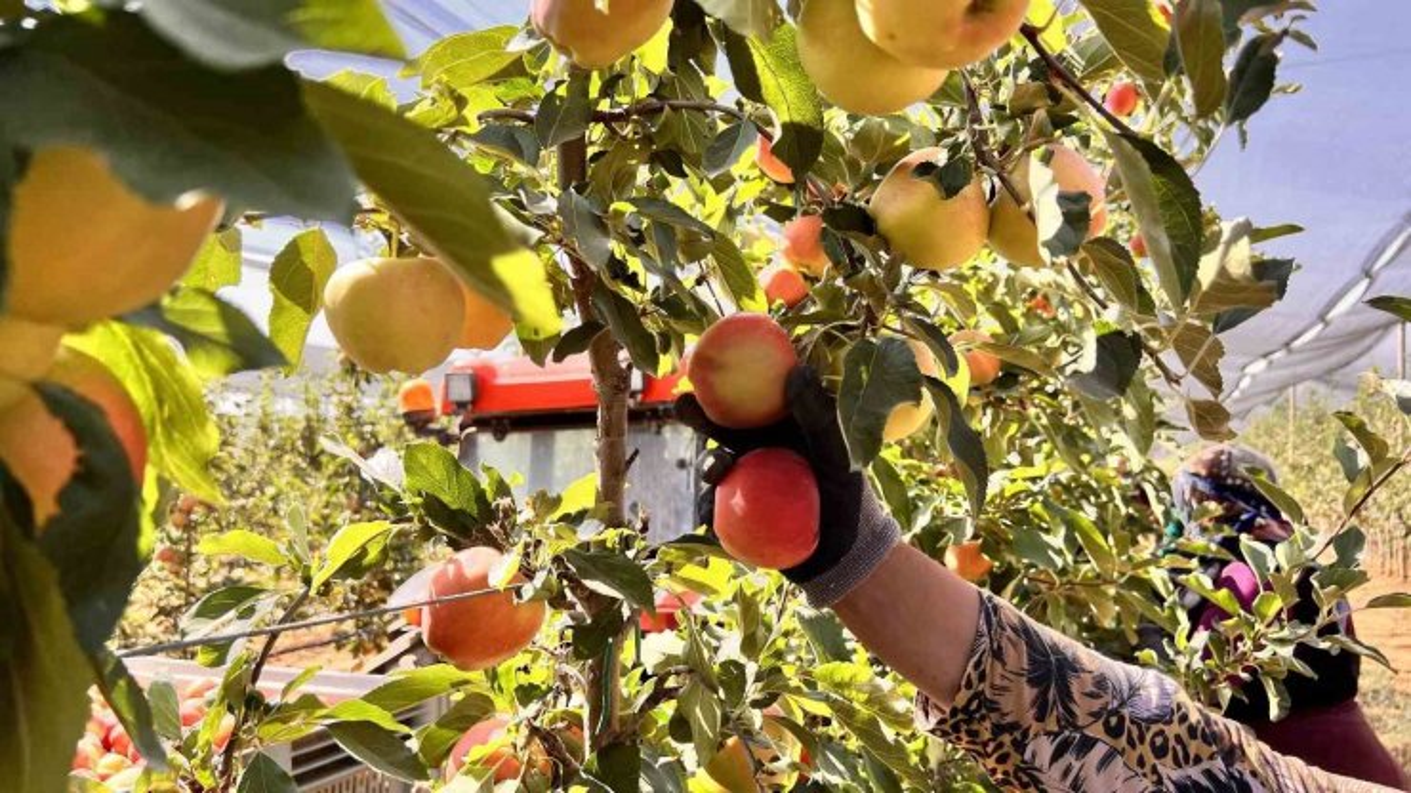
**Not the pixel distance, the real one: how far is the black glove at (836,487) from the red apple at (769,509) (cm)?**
Looks like 6.4 cm.

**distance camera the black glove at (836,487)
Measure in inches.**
I'd estimate 40.5 in.

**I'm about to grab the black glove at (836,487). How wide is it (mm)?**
Something like 97 mm.

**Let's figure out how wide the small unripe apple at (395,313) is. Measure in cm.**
Around 7.3 cm, I'd say.

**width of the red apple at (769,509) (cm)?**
7.0 cm or so.

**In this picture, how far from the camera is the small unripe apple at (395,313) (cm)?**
Roughly 85.9 cm.

